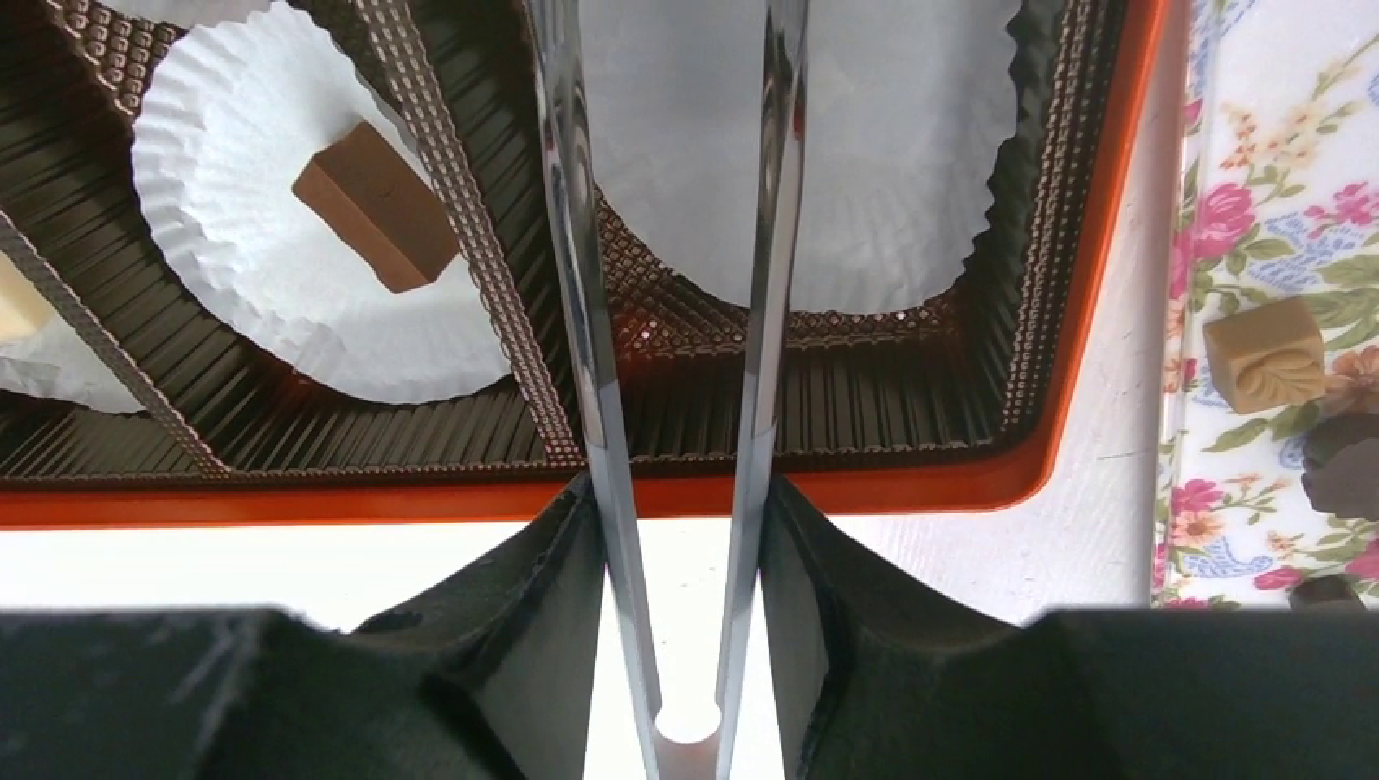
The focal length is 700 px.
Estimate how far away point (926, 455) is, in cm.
15.6
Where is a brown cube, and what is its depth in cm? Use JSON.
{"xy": [374, 202], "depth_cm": 15.9}
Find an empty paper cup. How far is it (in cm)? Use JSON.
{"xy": [911, 148], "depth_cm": 15.0}
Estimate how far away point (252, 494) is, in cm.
19.3
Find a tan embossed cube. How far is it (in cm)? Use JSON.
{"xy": [1265, 355], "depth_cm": 16.3}
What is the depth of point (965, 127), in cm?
14.3
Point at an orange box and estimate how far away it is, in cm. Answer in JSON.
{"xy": [911, 488], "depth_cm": 15.1}
